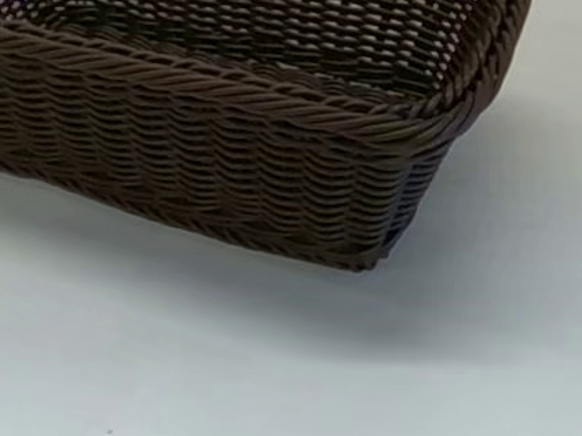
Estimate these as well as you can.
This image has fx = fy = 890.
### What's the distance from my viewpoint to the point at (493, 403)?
Depth: 0.339 m.

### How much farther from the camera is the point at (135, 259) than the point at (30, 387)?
0.051 m, approximately.

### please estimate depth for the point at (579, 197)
It's roughly 0.429 m from the lens.

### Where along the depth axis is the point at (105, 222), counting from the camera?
Close to 0.402 m.

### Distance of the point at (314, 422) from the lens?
Roughly 0.329 m from the viewpoint.

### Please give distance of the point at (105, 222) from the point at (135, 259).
Roughly 0.029 m in a straight line.

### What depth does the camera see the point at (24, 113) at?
0.383 m, roughly.

